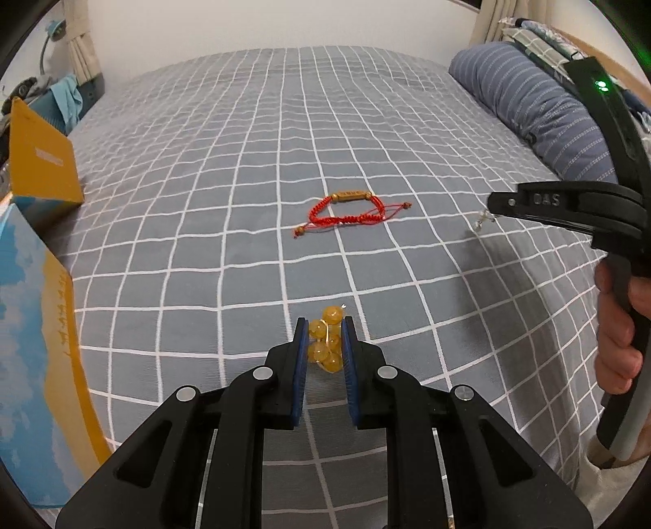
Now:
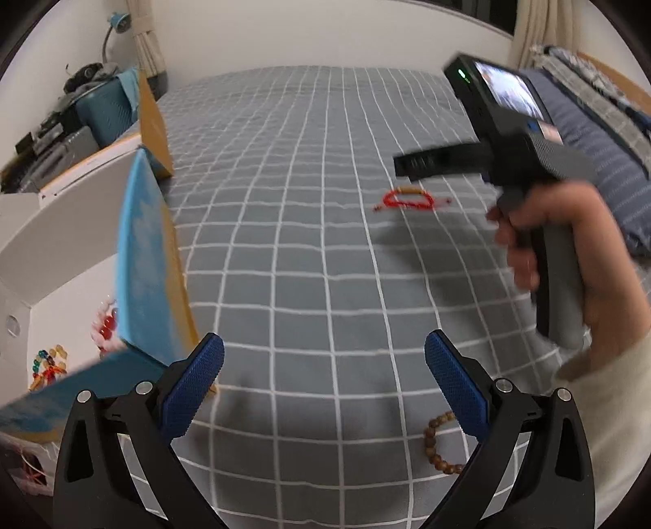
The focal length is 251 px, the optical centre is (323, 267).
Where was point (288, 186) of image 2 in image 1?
[188, 208]
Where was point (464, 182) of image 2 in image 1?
[430, 177]
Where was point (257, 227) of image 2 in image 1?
[145, 278]
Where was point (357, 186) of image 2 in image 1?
[277, 197]
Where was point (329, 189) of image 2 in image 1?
[239, 205]
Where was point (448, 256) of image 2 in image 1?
[405, 303]
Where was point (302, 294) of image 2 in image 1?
[193, 384]
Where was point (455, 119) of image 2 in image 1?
[413, 95]
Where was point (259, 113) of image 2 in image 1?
[184, 109]
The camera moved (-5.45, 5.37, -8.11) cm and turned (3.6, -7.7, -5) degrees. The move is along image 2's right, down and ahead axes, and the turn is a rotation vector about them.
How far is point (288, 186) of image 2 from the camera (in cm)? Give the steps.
Match in image 1: (188, 208)
Lens distortion: too large to triangulate
Depth by eye ≈ 32.6 cm
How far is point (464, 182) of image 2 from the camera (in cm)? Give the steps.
Match in image 1: (430, 177)
Lens distortion: too large to triangulate
Depth by eye ≈ 35.2 cm
